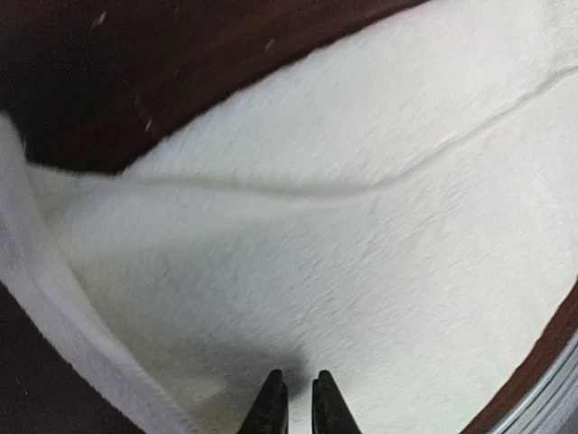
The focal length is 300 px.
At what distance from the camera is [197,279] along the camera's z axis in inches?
3.57

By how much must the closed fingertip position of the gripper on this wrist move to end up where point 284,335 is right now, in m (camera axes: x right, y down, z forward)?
(-0.005, -0.016, 0.006)

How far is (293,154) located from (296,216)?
0.066 feet

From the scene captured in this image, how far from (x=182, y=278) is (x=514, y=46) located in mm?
195

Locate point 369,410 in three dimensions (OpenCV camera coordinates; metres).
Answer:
(0.032, 0.080, 0.113)

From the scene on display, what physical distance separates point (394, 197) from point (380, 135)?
2.3 cm

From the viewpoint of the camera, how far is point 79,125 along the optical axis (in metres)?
0.079

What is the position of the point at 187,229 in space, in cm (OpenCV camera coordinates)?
(-3.3, 0.1, 8.9)

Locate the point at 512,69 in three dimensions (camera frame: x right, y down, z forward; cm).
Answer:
(11.4, -8.3, 11.8)

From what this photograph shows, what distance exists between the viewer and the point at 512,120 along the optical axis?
119 mm

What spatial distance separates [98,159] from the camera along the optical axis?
0.271 ft

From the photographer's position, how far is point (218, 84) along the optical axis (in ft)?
0.296

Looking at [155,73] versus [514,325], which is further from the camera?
[514,325]

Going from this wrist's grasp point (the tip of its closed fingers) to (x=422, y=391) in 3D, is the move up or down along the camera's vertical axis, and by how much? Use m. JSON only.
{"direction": "down", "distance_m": 0.024}

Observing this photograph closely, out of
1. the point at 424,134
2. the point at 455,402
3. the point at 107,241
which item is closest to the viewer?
the point at 107,241

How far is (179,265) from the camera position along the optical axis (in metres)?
0.089

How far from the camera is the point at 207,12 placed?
8.6 centimetres

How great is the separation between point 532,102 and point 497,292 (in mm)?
105

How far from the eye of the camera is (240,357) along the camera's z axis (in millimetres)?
96

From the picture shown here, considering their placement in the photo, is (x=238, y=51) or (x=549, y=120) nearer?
(x=238, y=51)

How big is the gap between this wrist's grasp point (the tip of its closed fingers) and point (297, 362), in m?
0.010

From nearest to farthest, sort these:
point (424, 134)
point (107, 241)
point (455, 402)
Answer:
1. point (107, 241)
2. point (424, 134)
3. point (455, 402)

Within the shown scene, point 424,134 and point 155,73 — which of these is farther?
point 424,134

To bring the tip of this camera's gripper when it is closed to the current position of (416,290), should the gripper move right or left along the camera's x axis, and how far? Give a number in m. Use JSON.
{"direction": "right", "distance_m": 0.046}

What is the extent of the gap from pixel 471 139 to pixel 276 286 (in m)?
0.101

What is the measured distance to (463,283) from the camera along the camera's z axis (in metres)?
0.118

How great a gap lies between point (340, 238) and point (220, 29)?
0.084m
